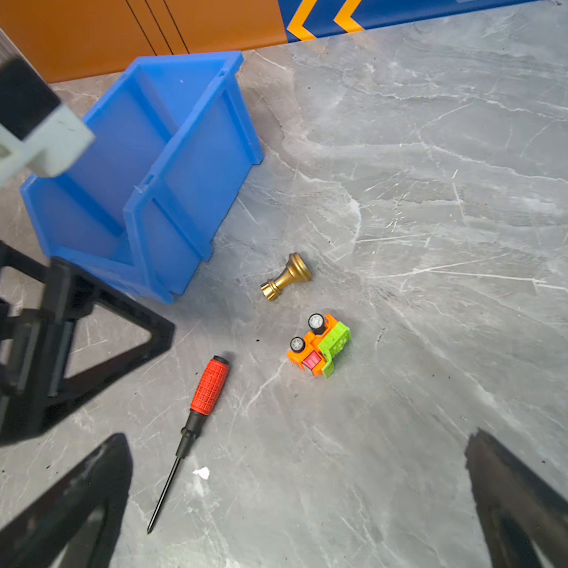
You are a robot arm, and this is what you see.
(1) Compute the distance between the fingertips and the screwdriver at pixel (x=217, y=369). Use cm.
Solution: 21.2 cm
(2) Measure the sideways offset of the brass knob at pixel (x=298, y=272) from the jaws. Use cm.
Solution: 0.2 cm right
(3) For alignment with the small orange-green toy truck at pixel (x=315, y=348), what lateral step should the arm take in cm?
Solution: 1.5 cm right
(4) Tell me how much farther the gripper must advance to line up with the small orange-green toy truck at pixel (x=315, y=348). Use cm.
Solution: 14.5 cm
(5) What distance is the blue bin at pixel (x=130, y=213) from the robot's fingertips in cm?
Solution: 24.1 cm
(6) How far ahead of your fingertips is the brass knob at pixel (x=298, y=272), counting only the way the gripper faces in cm?
Solution: 21.0 cm
